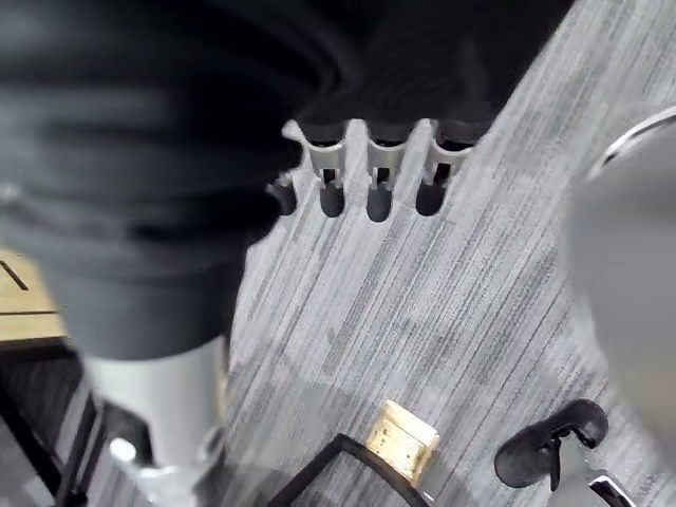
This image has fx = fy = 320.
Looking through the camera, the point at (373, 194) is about eighteen centimetres away.
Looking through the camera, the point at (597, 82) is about fifty-two centimetres away.
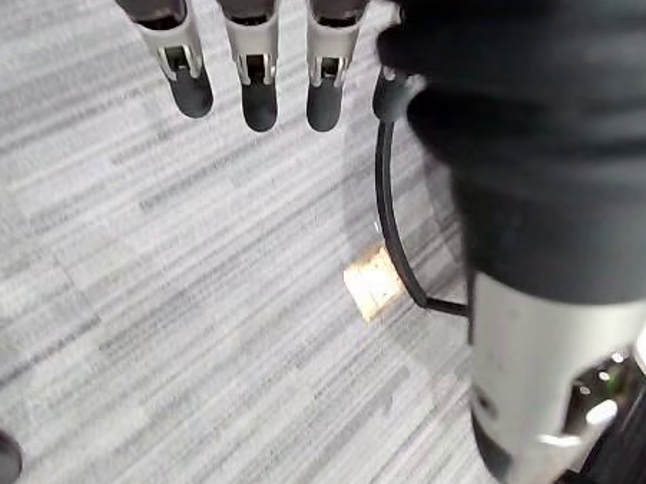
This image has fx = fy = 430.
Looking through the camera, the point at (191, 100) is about sixteen centimetres away.
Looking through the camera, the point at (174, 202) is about sixty centimetres away.
